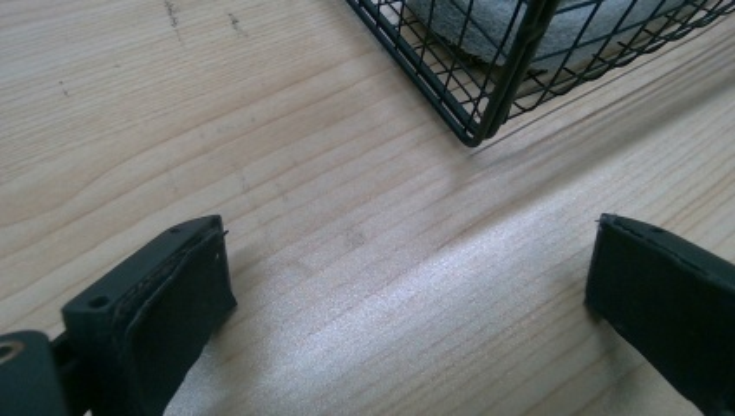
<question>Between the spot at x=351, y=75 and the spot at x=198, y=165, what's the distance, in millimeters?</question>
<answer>around 61 mm</answer>
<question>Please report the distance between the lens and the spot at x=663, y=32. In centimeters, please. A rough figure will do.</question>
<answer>around 14 cm</answer>
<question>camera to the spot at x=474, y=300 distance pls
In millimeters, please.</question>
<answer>around 99 mm</answer>
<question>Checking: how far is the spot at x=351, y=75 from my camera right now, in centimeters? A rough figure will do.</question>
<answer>around 14 cm</answer>
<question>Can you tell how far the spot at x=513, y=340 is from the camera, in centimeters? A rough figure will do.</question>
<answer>around 9 cm</answer>
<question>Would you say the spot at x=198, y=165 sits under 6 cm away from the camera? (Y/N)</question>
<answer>N</answer>
